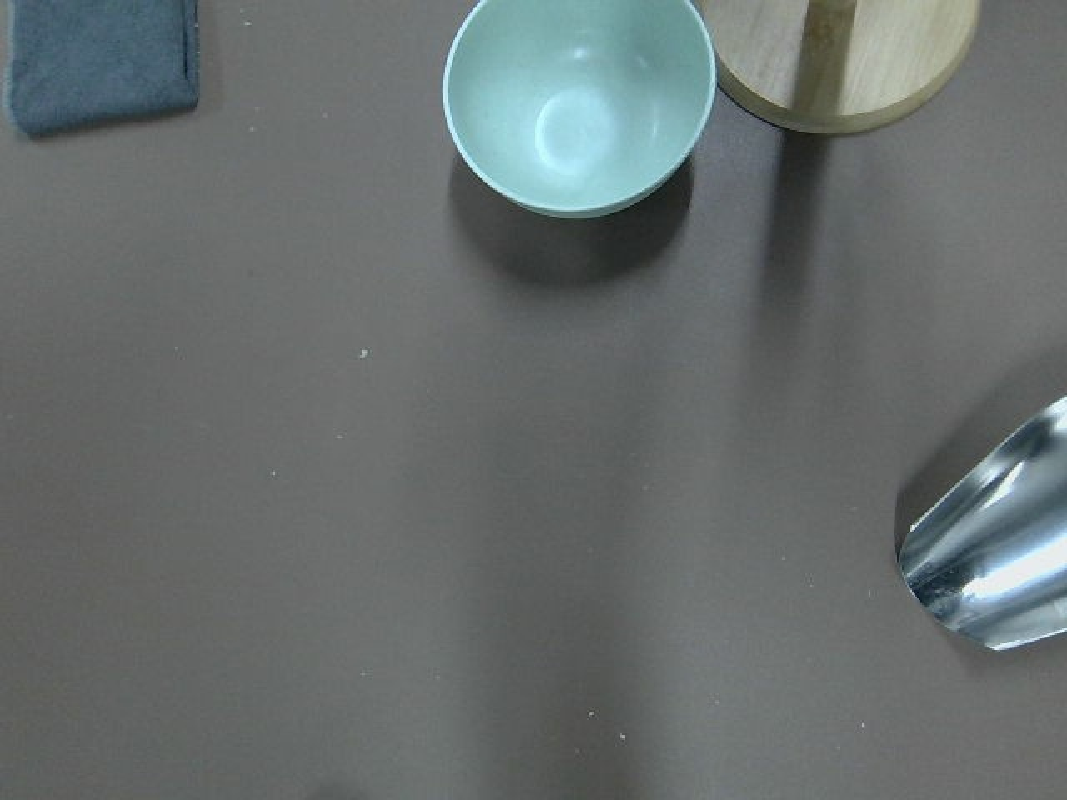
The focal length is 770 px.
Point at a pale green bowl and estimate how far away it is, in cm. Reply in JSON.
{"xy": [579, 99], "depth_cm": 42.8}
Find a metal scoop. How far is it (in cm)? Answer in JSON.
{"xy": [984, 559], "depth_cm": 36.9}
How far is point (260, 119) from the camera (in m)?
0.46
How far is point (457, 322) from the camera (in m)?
0.43
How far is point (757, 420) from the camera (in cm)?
40.2
